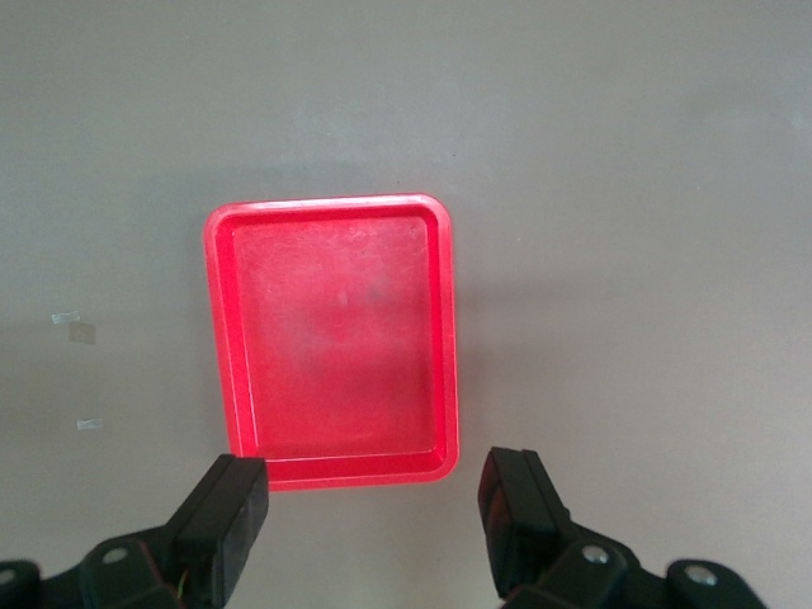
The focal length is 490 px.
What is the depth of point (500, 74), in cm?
52.5
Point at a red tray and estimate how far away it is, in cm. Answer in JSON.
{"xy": [331, 288], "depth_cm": 56.3}
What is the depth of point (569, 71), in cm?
52.6
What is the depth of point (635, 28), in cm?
51.9
